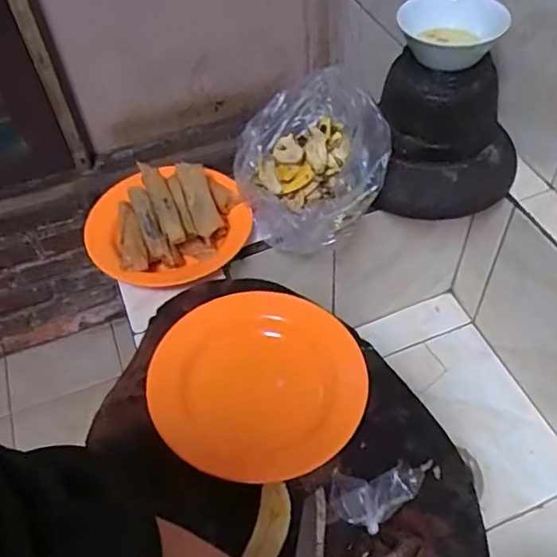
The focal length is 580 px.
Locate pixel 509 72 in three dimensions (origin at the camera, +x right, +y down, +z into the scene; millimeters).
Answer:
(324, -288, 816)

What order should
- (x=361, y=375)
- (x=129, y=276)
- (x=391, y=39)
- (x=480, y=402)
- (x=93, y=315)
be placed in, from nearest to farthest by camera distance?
(x=361, y=375)
(x=129, y=276)
(x=480, y=402)
(x=391, y=39)
(x=93, y=315)

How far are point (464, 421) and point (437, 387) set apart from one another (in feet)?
0.215

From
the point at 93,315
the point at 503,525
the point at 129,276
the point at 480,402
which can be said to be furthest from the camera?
the point at 93,315

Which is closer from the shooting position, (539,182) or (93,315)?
(539,182)

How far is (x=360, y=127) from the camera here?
751 mm

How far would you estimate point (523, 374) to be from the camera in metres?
0.936

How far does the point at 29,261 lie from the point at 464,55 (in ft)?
3.606

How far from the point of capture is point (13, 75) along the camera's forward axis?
3.731 feet

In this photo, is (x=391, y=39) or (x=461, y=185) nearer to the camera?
(x=461, y=185)

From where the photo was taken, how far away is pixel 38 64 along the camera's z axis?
1.085m

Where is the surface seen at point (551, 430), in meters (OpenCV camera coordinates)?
(0.407, 0.228, 0.870)

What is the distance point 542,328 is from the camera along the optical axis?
2.865ft

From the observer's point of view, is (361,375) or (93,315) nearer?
(361,375)

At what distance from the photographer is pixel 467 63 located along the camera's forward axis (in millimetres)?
701

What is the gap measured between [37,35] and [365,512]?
96.4 centimetres

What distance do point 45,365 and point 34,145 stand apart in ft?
2.159

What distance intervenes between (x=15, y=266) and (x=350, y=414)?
109.7 centimetres

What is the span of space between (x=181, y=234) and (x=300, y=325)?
20.6cm

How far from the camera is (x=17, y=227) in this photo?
1.313 metres

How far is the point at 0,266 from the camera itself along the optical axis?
4.489ft

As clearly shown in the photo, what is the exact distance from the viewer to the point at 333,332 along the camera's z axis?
610 millimetres

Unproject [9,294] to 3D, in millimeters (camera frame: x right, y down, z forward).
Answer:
(-666, 38, 1439)
